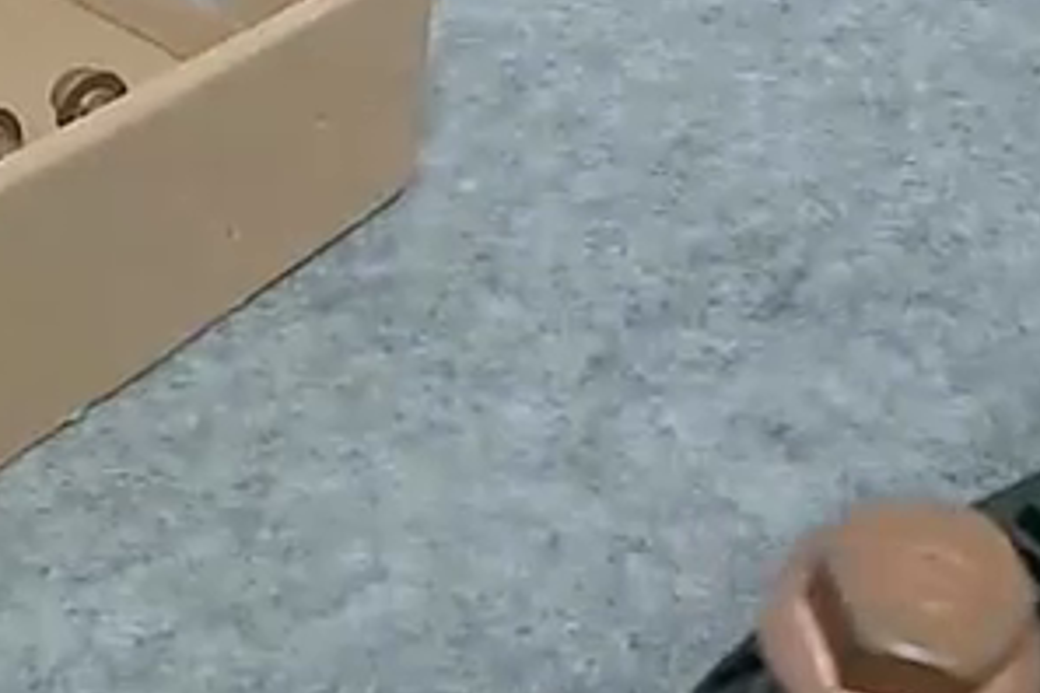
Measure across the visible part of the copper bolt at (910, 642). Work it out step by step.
Actual span ≈ 2.0 cm
Edge pixels: (775, 682), (1033, 606)
Span in pixels = √((1033 - 775)² + (682 - 606)²) = 269 px
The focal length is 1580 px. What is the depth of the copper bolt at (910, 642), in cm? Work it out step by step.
Depth = focal length · actual span / span in pixels = 1580 · 2.0 / 269 = 11.7 cm
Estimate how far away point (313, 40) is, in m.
0.352
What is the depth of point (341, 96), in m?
0.372
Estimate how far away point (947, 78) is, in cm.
50.8
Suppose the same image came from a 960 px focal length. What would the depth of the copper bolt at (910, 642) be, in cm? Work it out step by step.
Depth = focal length · actual span / span in pixels = 960 · 2.0 / 269 = 7.1 cm
